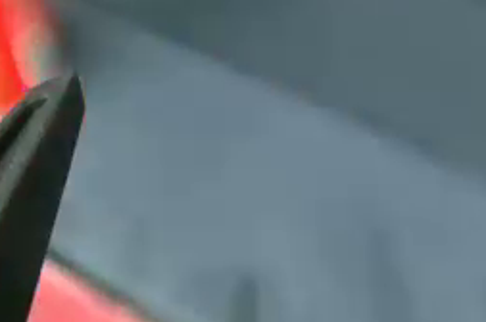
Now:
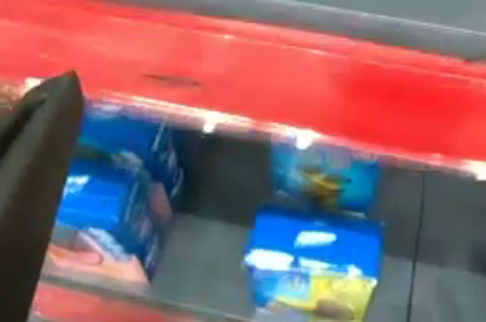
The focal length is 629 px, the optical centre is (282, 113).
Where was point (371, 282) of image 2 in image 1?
out of view
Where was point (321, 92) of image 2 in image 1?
out of view
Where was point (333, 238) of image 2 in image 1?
out of view
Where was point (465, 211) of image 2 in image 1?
out of view
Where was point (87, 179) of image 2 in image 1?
out of view
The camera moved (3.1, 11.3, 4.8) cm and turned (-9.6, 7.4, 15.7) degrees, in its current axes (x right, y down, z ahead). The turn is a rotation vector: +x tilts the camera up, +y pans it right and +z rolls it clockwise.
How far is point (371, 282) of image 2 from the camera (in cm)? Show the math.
Match in image 1: out of view, so can't triangulate
Estimated depth ≈ 45.3 cm
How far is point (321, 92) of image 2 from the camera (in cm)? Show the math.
Match in image 1: out of view, so can't triangulate
Estimated depth ≈ 21.9 cm
